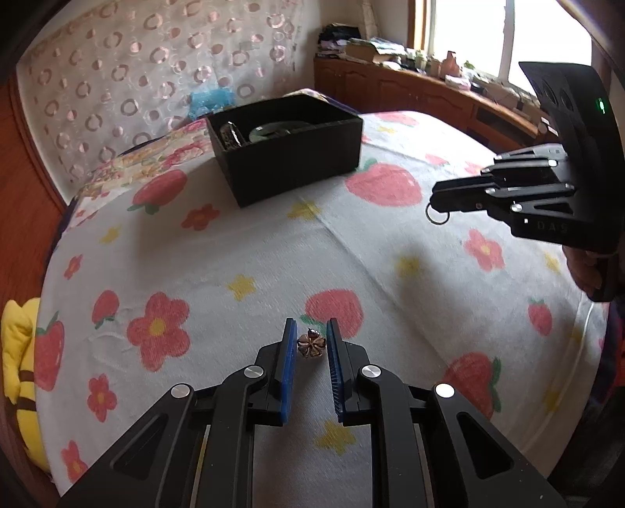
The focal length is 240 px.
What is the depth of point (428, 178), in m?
0.223
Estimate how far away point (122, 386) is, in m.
0.106
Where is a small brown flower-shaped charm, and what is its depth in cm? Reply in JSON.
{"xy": [311, 344], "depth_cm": 12.0}
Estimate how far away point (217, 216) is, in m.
0.193
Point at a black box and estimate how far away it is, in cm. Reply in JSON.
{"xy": [261, 170], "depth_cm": 17.8}
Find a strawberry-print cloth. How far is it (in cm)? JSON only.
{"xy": [474, 306], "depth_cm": 13.7}
